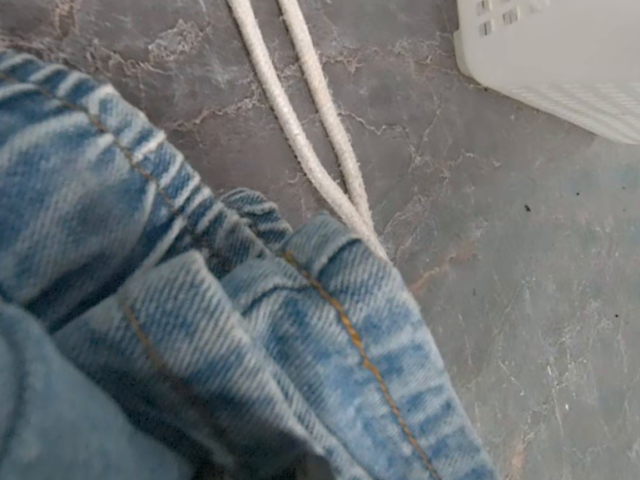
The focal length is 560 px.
From the viewpoint of this photo, point (98,349) is nine centimetres away.
The distance separating point (179,398) and point (464,158) is roughly twenty-two centimetres.
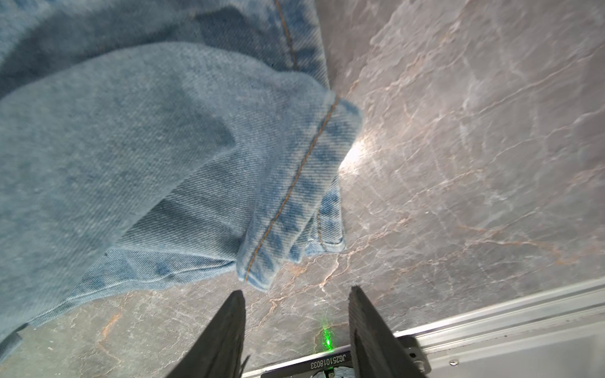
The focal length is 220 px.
From the viewpoint of this photo, point (466,36) is ten centimetres away.
The distance separating point (357,284) and point (401,116) is roughly thirteen centimetres.
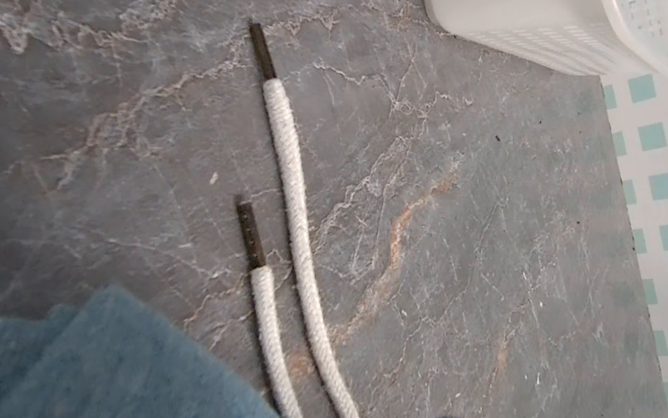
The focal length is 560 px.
From the viewpoint of this photo, point (283,324) is nineteen centimetres away.
The distance separating point (470,63) and point (301,48) is roughly sixteen centimetres.
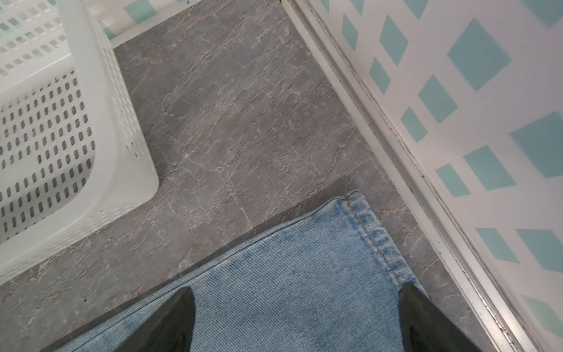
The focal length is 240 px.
From the viewpoint of this photo, point (499,23) is twelve centimetres away.
The distance separating point (464,56) and point (549,116) is roughly six centimetres.
